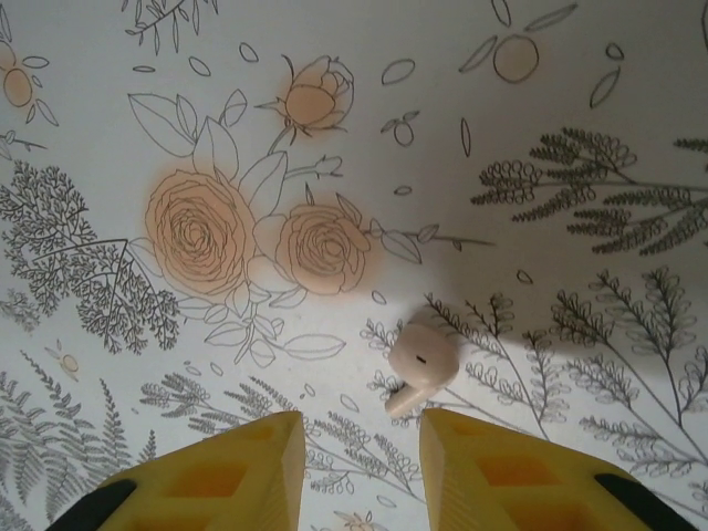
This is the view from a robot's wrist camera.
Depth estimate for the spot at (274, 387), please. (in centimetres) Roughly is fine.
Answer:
14 cm from the camera.
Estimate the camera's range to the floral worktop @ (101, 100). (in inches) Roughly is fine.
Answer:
About 5 in from the camera.
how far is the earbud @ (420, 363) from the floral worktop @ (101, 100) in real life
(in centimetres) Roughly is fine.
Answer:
It's about 12 cm.
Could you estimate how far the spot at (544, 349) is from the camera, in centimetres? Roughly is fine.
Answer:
Estimated at 11 cm.
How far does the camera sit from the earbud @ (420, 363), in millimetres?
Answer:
Close to 110 mm.
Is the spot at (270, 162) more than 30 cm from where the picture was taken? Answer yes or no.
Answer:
No
